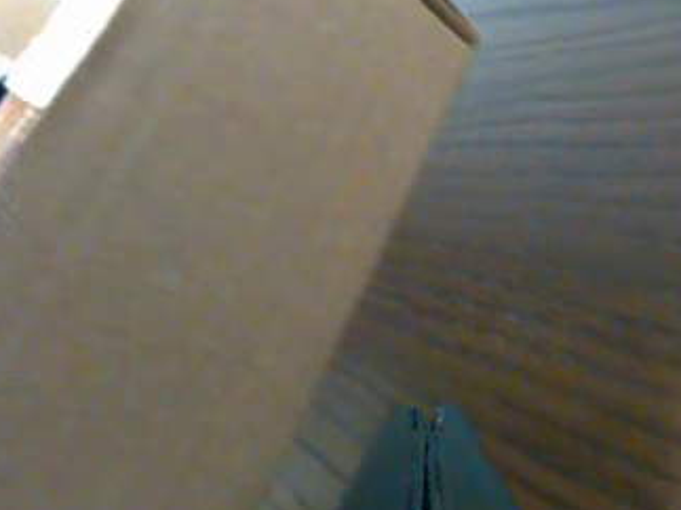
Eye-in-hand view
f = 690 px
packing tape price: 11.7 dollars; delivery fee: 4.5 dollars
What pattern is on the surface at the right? It has dark, wavy streaks like wood grain.
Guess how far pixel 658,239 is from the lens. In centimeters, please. 12.7
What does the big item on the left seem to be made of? It seems to be made of cardboard.
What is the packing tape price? 11.7 dollars
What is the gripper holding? Nothing, it looks empty.
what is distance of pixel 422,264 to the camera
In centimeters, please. 18.9
